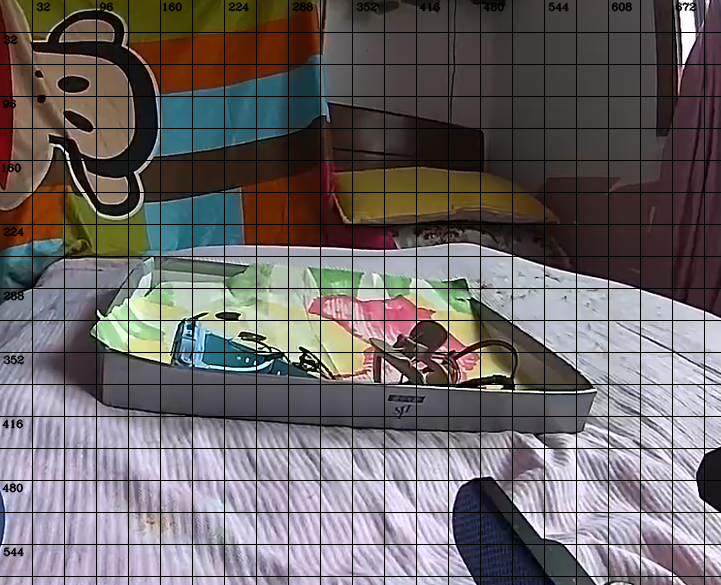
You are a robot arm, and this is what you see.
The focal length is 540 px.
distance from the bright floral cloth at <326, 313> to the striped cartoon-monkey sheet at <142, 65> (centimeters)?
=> 140.0
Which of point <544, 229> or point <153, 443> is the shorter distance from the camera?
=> point <153, 443>
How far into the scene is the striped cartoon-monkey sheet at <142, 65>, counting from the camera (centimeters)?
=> 152.0
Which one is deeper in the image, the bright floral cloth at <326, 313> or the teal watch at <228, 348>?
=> bright floral cloth
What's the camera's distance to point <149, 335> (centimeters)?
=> 38.6
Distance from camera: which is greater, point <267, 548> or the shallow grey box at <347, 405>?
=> shallow grey box at <347, 405>
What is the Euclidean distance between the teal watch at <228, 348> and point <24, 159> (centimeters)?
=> 120.8
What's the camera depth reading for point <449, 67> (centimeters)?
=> 199.3
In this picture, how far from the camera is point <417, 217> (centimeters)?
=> 144.8
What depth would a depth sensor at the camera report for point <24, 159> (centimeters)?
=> 118.2
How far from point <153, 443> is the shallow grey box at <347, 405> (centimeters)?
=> 11.7
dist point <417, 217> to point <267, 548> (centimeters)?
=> 129.4
